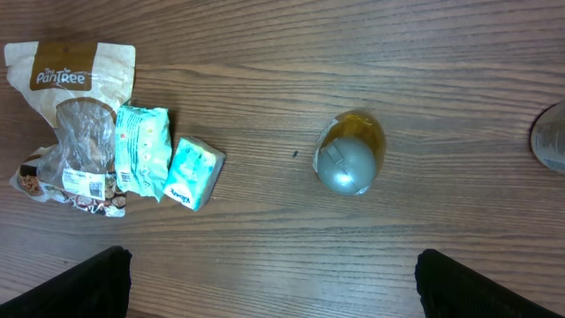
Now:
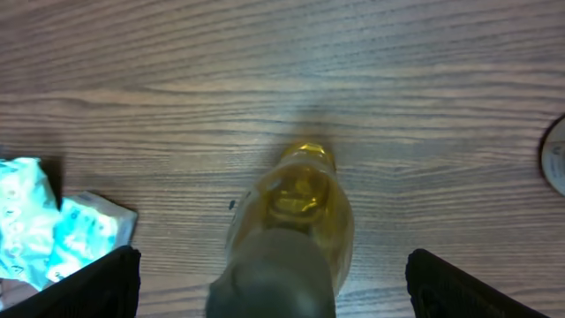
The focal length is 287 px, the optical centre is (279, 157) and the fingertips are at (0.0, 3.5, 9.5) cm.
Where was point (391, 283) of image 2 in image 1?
[406, 222]
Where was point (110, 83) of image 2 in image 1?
[217, 60]
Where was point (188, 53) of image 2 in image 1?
[275, 42]
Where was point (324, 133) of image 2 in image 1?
[368, 107]
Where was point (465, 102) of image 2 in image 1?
[477, 91]
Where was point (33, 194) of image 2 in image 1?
[161, 134]
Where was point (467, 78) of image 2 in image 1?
[480, 73]
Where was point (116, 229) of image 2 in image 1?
[215, 162]
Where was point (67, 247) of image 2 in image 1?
[180, 172]
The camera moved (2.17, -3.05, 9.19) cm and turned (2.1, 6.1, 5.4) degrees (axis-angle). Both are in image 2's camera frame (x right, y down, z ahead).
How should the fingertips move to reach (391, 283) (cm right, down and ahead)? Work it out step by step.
Match in image 1: (406, 222)
Lens distortion: small
Corrected for the turn = (406, 222) rotated by (-2.1, -6.1, -5.4) degrees = (378, 220)
Disparity in y = 220 - 283 = -63 px
Pixels from centre = 220 - 157 = 63 px
Depth = (focal length · move down - pixels from centre · move ahead) / disparity = (287 · (-3.05) - 63 · 9.19) / (-63) = (-875.35 - 578.97) / (-63) = -1454.32 / (-63) = 23.1 cm
Right of the camera = (x - centre x) · depth / focal length = (391 - 279) · 23.1 / 287 = 9.0 cm
Down from the camera = (y - centre y) · depth / focal length = (283 - 157) · 23.1 / 287 = 10.1 cm
Offset = (right, down, depth) - fingertips = (9.0, 10.1, 23.1) - (0.0, 3.5, 9.5) = (9.0, 6.6, 13.6) cm
Between the fingers? no
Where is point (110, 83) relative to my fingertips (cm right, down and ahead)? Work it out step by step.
Match in image 1: (217, 60)
Lens distortion: small
Corrected for the turn = (217, 60) rotated by (-2.1, -6.1, -5.4) degrees = (176, 77)
Disparity in x = 176 - 110 = 66 px
Pixels from centre = 176 - 279 = -103 px
Depth = (focal length · move right - pixels from centre · move ahead) / disparity = (287 · 2.17 - (-103) · 9.19) / 66 = (622.79 - (-946.57)) / 66 = 1569.36 / 66 = 23.8 cm
Right of the camera ≈ -14.2 cm
Down from the camera ≈ -6.2 cm
Offset = (right, down, depth) - fingertips = (-14.2, -6.2, 23.8) - (0.0, 3.5, 9.5) = (-14.2, -9.7, 14.3) cm
Between the fingers? no
